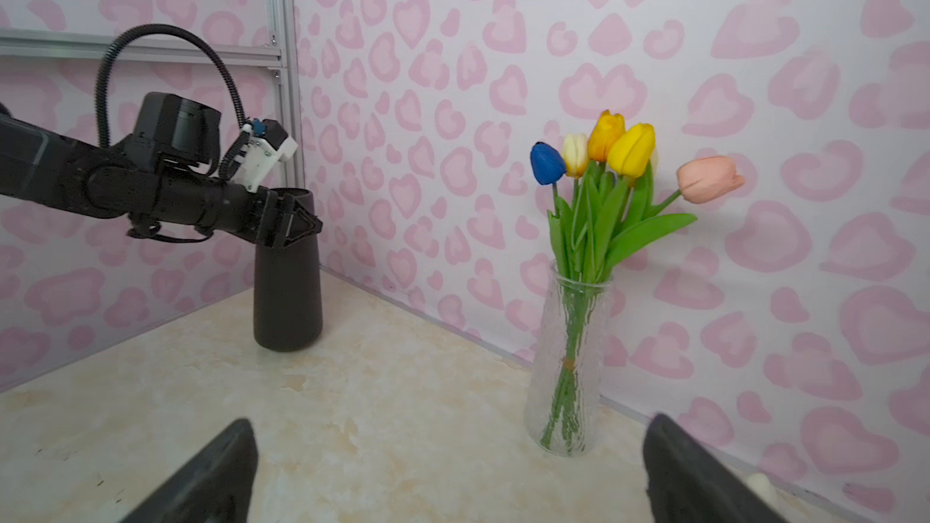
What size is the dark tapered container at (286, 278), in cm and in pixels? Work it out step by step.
Real size ≈ 14.7 cm
Opposite edges: (288, 246), (288, 351)
Size in pixels = 351 - 246 = 105 px
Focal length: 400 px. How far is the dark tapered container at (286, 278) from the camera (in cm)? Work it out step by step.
Distance = focal length · real size / size in pixels = 400 · 14.7 / 105 = 56.0 cm
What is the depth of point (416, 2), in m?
0.61
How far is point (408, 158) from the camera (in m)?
0.68
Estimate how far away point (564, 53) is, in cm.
50.2
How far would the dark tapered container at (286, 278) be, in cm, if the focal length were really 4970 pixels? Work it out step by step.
Distance = focal length · real size / size in pixels = 4970 · 14.7 / 105 = 695.8 cm
